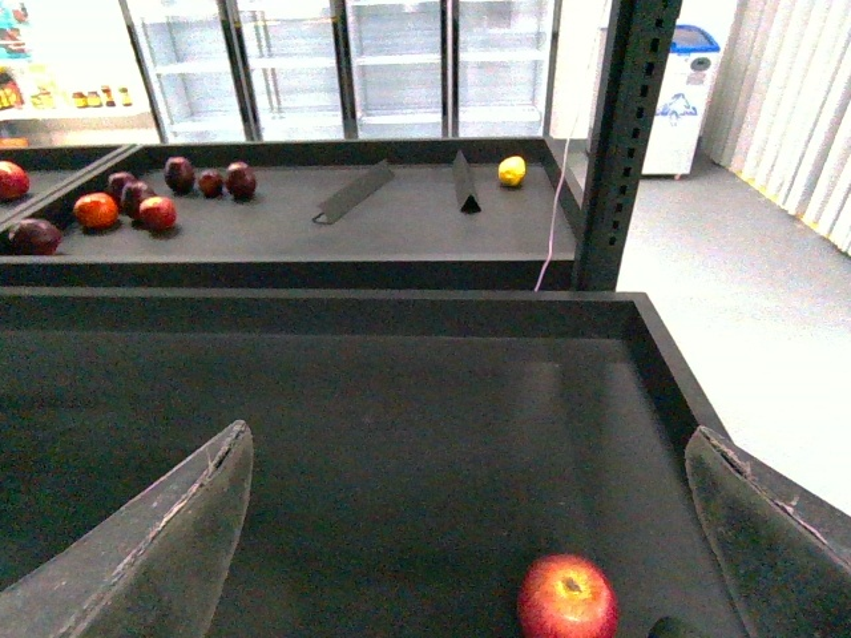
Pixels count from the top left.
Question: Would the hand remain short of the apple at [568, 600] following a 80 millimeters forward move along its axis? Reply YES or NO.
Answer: YES

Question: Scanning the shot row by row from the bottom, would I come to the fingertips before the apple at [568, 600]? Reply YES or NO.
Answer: NO

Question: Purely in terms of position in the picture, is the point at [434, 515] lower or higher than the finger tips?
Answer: lower

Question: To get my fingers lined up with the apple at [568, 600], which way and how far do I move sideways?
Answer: 104 millimeters right

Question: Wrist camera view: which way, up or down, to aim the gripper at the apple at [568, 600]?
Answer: down

